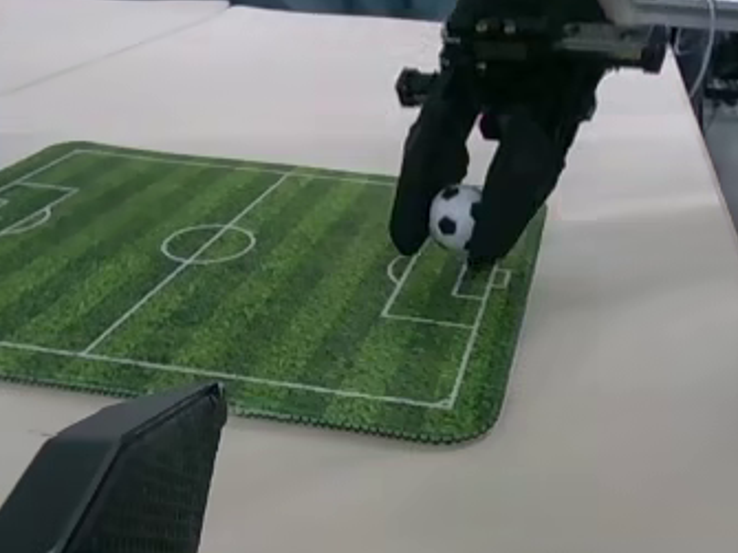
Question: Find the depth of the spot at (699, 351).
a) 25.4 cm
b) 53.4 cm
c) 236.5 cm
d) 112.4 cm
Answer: a

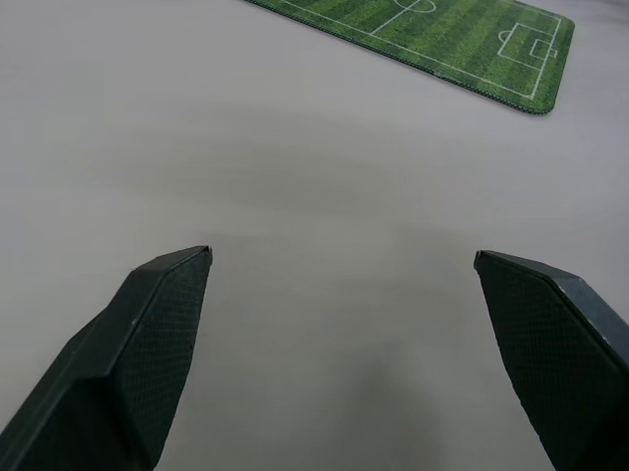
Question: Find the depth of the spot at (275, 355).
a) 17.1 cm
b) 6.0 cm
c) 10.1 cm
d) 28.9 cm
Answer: c

